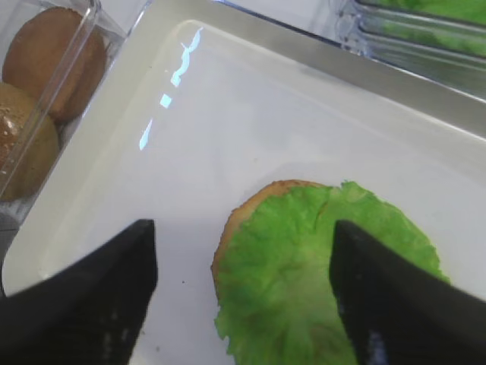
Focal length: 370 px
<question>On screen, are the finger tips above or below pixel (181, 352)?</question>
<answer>above</answer>
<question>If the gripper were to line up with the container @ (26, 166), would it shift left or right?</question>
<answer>left</answer>
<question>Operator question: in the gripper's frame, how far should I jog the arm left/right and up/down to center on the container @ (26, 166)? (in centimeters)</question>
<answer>15.8 cm left and 2.9 cm down</answer>
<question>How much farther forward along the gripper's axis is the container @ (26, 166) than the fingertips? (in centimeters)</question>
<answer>15.1 cm</answer>
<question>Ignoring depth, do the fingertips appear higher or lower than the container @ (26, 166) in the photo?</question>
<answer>lower</answer>
